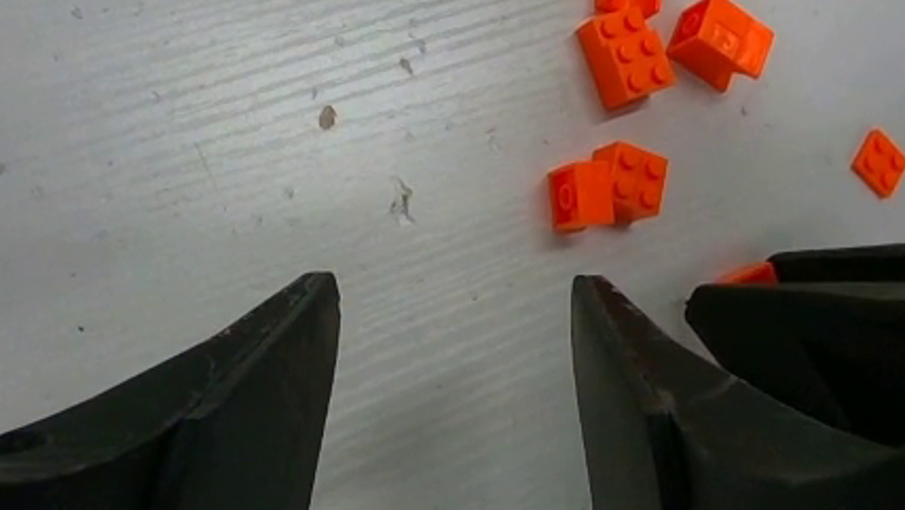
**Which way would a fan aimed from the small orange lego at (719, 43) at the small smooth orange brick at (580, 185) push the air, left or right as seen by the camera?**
Left

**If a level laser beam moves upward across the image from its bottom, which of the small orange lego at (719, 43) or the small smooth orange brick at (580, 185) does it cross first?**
The small smooth orange brick

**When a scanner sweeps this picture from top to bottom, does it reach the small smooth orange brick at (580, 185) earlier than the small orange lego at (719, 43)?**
No

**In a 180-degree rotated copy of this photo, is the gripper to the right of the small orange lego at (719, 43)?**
Yes

